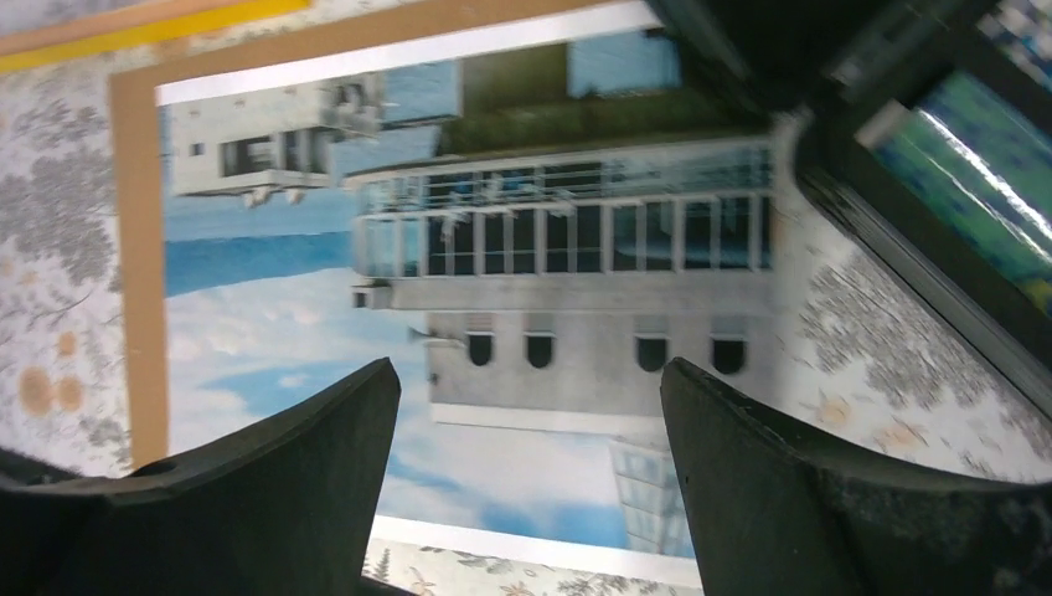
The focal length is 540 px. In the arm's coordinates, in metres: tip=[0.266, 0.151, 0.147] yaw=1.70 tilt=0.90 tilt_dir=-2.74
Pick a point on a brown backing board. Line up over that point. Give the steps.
Brown backing board: pixel (129, 96)
Where the gripper would land: (615, 333)
Error right in the picture ≈ -0.351 m
Error up in the picture ≈ 0.166 m
Picture right, in the arm's axes = (cos(yaw), sin(yaw)) = (cos(1.70), sin(1.70)) = (-0.129, 0.992)
Picture up, in the arm's axes = (-sin(yaw), cos(yaw)) = (-0.992, -0.129)
Move = error right · picture right + error up · picture up = -0.351 · (-0.129, 0.992) + 0.166 · (-0.992, -0.129) = (-0.119, -0.370) m
Target = tip + move = (0.266, 0.151) + (-0.119, -0.370) = (0.147, -0.219) m
Length of the move = √((-0.119)² + (-0.370)²) = 0.389 m
Already lined up (within 0.02 m)? 0.389 ≥ 0.02, so no
